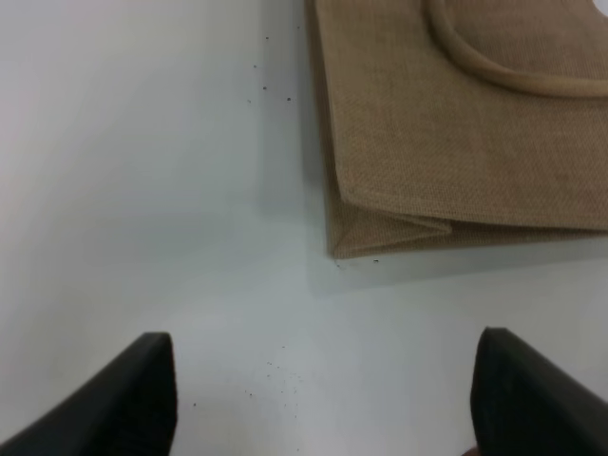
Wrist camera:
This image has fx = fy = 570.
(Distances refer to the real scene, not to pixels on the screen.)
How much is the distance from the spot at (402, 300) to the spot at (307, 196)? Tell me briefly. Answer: Close to 3.2 inches.
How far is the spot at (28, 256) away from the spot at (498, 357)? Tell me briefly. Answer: roughly 10.8 inches
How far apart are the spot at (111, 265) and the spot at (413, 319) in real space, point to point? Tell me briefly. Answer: About 6.4 inches, straight-line.
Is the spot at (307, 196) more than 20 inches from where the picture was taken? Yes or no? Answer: no
